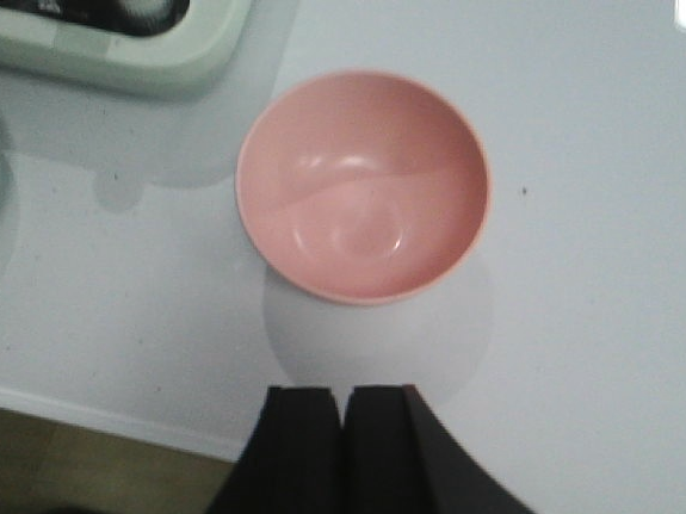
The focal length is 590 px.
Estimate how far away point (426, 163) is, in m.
0.360
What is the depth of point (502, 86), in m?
0.403
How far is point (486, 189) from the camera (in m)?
0.313
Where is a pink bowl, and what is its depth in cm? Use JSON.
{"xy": [363, 181], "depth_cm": 36.3}
